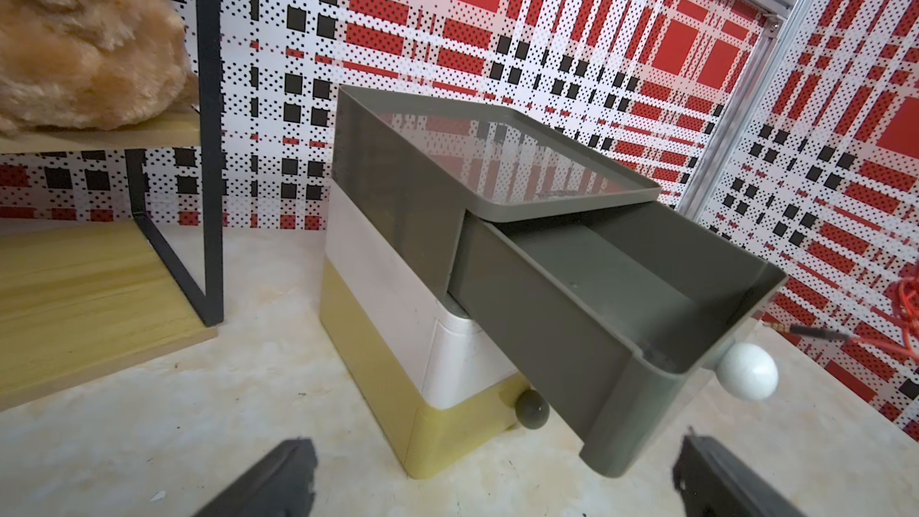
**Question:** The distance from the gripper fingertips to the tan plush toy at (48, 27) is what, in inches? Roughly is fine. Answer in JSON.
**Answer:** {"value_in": 10}

